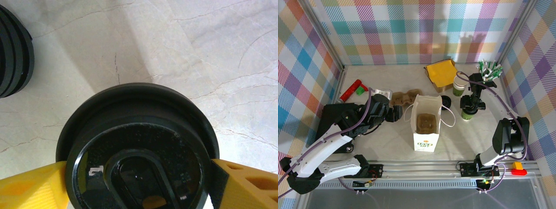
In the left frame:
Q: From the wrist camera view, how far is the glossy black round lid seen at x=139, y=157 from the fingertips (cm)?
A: 1.6 centimeters.
